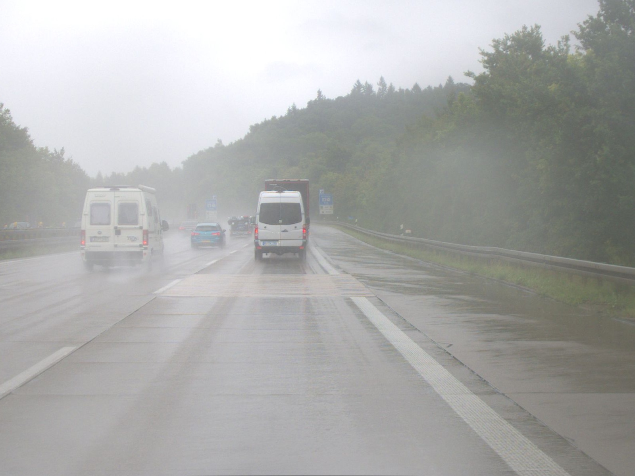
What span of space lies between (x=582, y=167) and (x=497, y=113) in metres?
19.0

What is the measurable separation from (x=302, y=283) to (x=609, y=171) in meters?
13.2

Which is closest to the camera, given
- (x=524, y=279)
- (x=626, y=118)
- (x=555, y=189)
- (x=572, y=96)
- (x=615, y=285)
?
(x=615, y=285)

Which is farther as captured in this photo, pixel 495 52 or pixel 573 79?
pixel 495 52

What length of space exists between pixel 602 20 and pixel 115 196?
16.7 meters

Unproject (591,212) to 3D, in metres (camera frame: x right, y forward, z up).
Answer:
(9.10, 45.33, 0.86)

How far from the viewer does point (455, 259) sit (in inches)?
1762

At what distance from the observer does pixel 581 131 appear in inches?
1684

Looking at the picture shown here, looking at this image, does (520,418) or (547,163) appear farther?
(547,163)

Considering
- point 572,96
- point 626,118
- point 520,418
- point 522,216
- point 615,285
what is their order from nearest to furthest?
1. point 520,418
2. point 615,285
3. point 626,118
4. point 572,96
5. point 522,216

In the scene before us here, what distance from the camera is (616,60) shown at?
141 feet

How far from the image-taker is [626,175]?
40.9 metres

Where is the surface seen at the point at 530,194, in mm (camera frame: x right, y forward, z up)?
(8255, 52960, 1667)

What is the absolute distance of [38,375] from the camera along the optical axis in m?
13.0

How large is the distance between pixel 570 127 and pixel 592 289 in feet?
59.0

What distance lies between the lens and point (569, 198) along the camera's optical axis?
4679 cm

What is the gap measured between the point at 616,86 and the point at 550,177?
29.6ft

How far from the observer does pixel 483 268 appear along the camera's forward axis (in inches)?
1465

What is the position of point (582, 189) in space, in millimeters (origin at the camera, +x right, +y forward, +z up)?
(8545, 44066, 1568)

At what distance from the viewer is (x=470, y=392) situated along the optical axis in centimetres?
1212

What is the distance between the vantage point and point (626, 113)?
41029 mm

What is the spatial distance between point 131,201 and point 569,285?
14587 millimetres

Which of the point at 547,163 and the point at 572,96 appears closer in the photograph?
the point at 572,96
